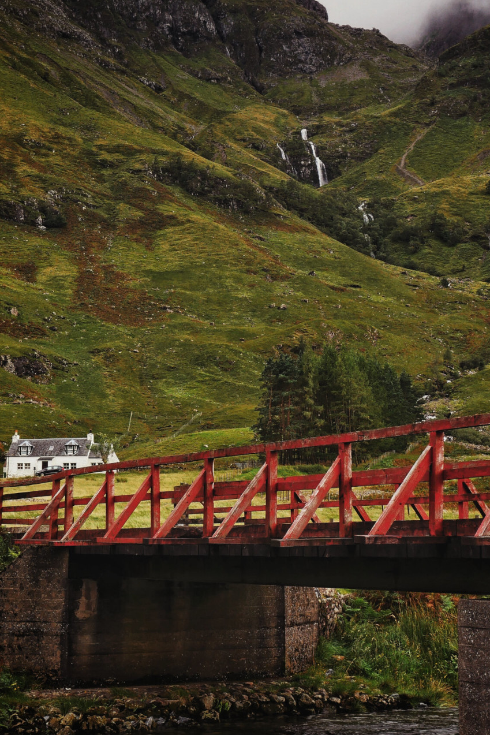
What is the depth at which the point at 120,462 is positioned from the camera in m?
22.0

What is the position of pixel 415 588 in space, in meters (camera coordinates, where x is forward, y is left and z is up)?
(15.73, -3.25, -4.21)

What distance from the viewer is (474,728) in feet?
45.2

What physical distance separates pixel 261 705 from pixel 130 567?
5.51 metres

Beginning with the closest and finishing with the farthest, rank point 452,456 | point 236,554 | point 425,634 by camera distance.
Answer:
point 236,554 < point 425,634 < point 452,456

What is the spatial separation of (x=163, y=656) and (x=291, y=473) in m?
37.3

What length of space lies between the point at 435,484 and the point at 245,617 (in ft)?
46.7

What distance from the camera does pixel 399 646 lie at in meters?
27.0

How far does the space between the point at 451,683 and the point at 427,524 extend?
11.5 m

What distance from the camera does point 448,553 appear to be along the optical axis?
1319 centimetres

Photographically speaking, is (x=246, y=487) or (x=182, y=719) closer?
(x=246, y=487)

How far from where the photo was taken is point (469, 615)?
46.4 ft

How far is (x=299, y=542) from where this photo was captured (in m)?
14.9

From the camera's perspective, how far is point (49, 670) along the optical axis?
77.4 ft

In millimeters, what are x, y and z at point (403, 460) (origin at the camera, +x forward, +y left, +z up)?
(66361, -12809, -7536)

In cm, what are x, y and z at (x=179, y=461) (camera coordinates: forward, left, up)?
(1945, 154, -222)

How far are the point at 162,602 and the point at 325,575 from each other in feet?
30.2

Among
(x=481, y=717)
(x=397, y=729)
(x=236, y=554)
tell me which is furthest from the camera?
(x=397, y=729)

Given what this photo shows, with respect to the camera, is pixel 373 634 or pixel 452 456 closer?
pixel 373 634

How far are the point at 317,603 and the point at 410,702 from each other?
436 centimetres

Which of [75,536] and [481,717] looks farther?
[75,536]

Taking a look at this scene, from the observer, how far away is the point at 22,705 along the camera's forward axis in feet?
72.5

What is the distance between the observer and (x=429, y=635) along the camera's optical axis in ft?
88.2
